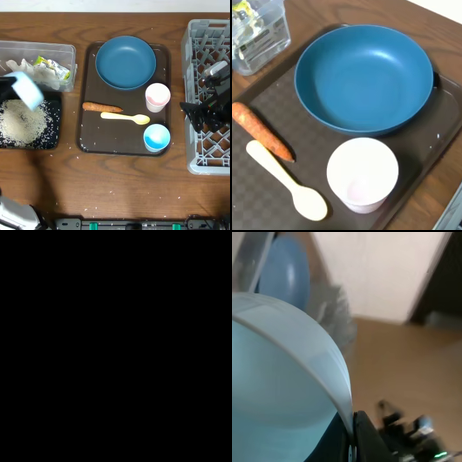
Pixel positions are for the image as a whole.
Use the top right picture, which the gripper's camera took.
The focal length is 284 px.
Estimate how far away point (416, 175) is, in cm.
39.0
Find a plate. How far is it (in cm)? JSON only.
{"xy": [362, 78], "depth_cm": 46.1}
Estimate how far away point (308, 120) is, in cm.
43.2
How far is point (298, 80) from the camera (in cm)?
41.4
